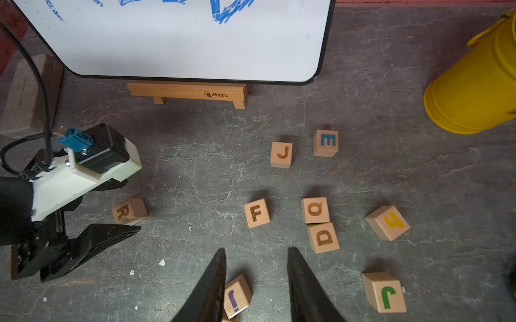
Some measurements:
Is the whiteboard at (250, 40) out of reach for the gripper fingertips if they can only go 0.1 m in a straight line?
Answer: Yes.
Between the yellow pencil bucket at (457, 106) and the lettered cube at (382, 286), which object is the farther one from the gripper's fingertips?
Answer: yellow pencil bucket
